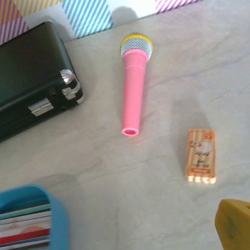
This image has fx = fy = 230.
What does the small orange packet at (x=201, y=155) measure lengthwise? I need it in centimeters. 6.2 cm
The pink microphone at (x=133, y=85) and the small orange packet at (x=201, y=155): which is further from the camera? the pink microphone
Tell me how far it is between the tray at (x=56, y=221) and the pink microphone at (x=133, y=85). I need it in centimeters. 19.9 cm
